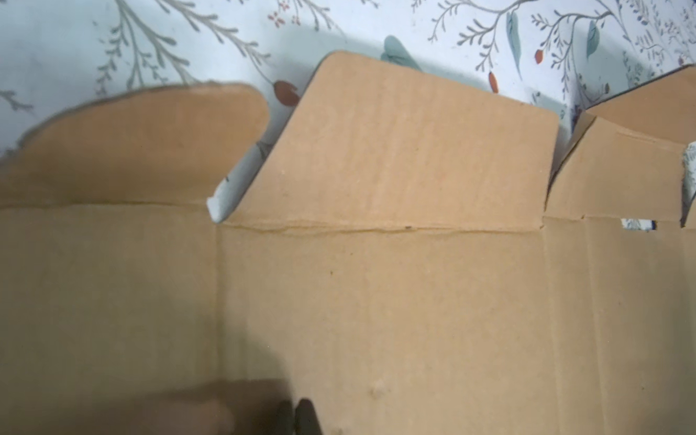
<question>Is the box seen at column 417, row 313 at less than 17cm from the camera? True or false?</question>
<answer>True</answer>
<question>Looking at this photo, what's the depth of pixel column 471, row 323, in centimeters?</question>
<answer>15cm</answer>
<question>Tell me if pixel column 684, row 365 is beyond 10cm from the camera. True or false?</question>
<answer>True</answer>
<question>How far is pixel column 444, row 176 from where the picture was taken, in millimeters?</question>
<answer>140mm</answer>
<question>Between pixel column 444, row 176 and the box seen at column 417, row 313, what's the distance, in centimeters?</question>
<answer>5cm</answer>
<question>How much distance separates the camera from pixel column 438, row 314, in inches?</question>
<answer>5in</answer>
